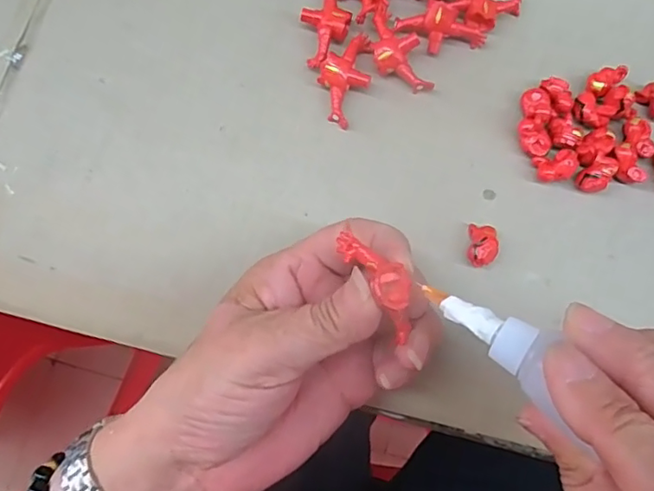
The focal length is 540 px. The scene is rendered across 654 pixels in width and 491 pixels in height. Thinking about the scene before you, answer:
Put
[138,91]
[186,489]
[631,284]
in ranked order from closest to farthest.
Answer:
1. [186,489]
2. [631,284]
3. [138,91]

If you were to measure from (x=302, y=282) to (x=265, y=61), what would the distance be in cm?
13.0

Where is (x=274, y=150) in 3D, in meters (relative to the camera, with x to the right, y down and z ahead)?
(-0.026, -0.050, 0.281)

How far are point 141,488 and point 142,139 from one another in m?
0.164

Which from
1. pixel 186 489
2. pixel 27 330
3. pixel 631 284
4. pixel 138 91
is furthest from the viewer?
pixel 27 330

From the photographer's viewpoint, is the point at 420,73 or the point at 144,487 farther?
the point at 420,73

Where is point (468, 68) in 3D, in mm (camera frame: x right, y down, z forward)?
(76, -95, 283)

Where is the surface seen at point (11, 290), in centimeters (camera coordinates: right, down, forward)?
(-15.4, 2.1, 28.0)

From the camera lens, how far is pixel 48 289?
0.278m

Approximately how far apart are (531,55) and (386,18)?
0.081m

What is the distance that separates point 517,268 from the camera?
267 mm

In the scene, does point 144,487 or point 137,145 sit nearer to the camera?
point 144,487

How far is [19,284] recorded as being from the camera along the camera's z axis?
0.280 meters

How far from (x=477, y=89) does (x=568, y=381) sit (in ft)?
0.588

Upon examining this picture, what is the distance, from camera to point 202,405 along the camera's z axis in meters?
0.203

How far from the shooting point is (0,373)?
592mm

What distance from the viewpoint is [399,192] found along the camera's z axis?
0.900ft

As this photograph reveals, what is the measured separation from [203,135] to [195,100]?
0.068 feet

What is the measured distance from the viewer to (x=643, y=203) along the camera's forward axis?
0.872 feet

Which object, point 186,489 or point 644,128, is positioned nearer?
point 186,489

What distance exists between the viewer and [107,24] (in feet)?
0.967

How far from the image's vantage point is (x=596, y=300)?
0.262 metres

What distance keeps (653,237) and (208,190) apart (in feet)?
0.743
